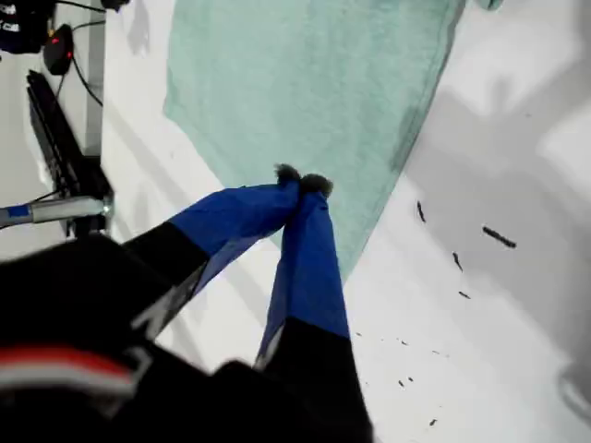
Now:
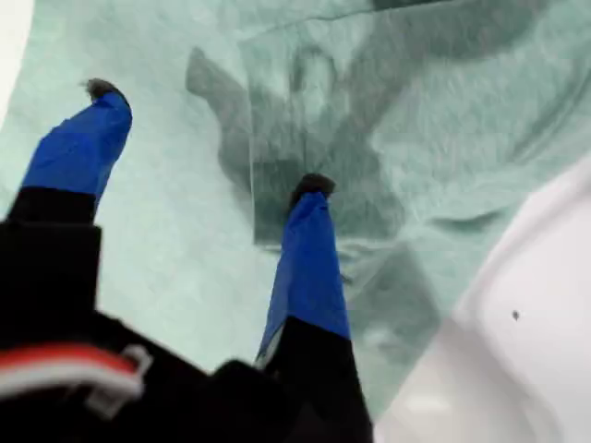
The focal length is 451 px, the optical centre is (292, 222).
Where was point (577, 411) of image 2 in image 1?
out of view
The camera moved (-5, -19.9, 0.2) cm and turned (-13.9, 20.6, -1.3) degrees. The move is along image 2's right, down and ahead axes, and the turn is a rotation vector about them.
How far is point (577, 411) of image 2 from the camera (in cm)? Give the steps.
In image 1: out of view, so can't triangulate
Estimated depth ~ 18.7 cm
